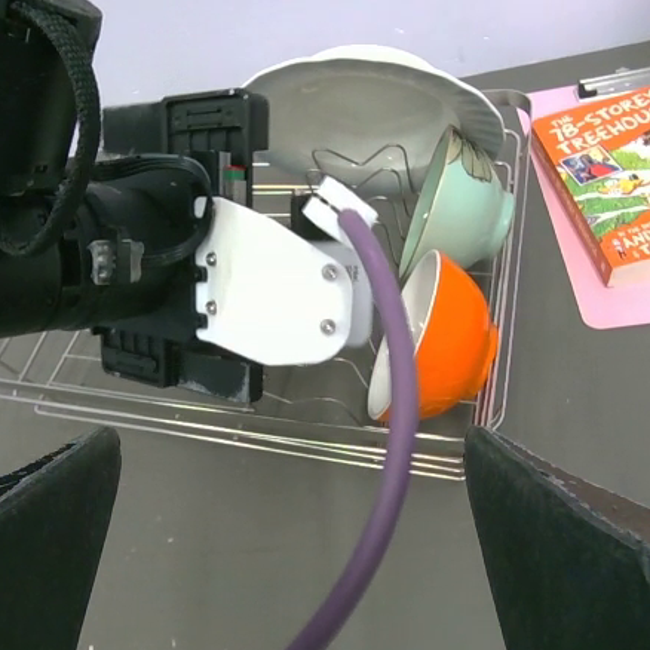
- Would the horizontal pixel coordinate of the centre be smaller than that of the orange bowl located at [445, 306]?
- Yes.
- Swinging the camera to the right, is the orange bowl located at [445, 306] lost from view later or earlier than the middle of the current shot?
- Later.
